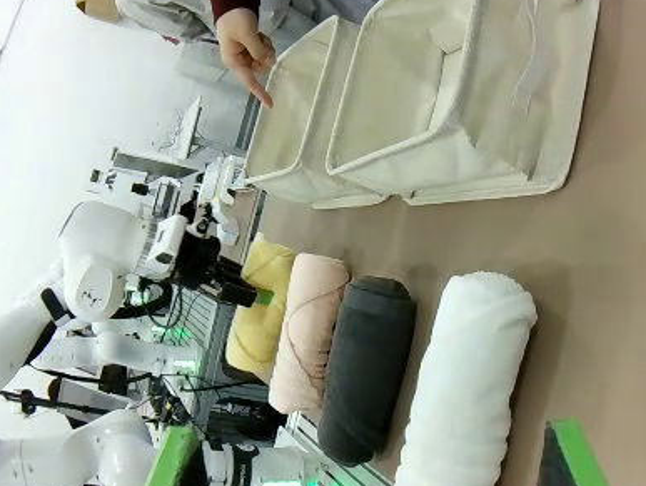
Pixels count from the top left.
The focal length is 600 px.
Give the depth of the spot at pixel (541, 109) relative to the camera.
50.2 cm.
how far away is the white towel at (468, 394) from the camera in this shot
45.4 cm.
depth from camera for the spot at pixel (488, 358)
45.4 cm.
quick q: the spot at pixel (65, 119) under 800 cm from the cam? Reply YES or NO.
YES.
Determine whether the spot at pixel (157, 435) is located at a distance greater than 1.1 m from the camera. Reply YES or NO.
YES.
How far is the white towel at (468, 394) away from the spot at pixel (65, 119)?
505.8 cm.
